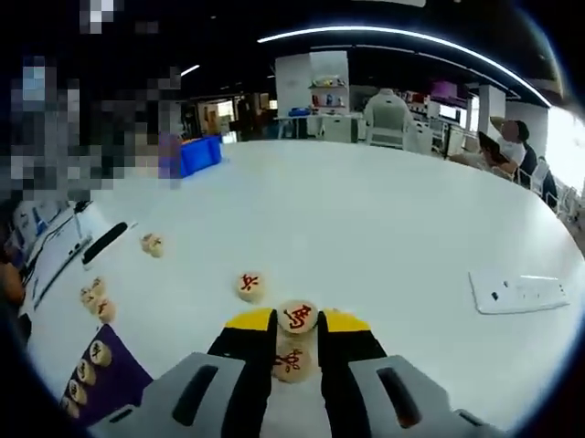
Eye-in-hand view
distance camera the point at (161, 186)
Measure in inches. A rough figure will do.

17 inches.

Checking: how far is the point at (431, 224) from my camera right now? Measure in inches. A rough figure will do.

9 inches.

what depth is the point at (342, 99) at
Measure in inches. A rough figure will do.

114 inches.

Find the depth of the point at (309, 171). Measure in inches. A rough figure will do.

16 inches.

